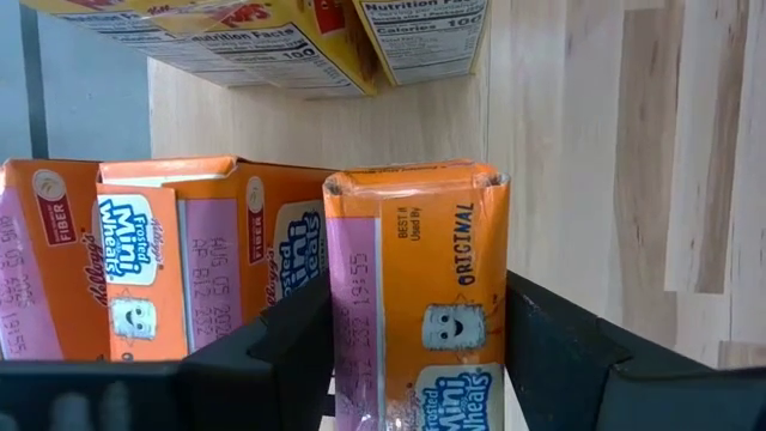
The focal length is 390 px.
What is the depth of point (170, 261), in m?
0.10
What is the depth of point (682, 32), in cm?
30.7
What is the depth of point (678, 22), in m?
0.31
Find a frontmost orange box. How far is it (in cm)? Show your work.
Position in the image: (418, 275)
Edges: (333, 296), (504, 296)
Size in the image = 504 - 333 = 171 px
Actual size ≈ 3.8 cm
Distance from the camera = focal length · actual size / size in the image = 390 · 3.8 / 171 = 8.7 cm
